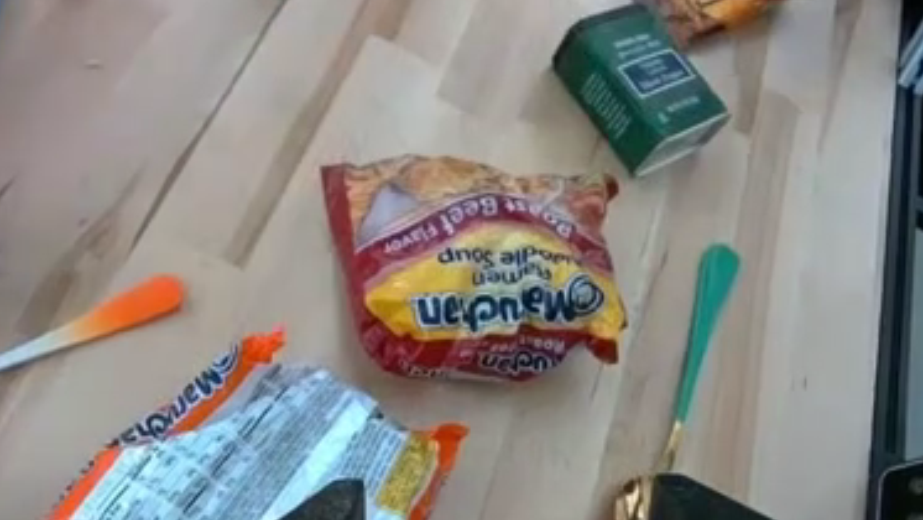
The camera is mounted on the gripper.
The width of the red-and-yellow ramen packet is 11.5 cm.
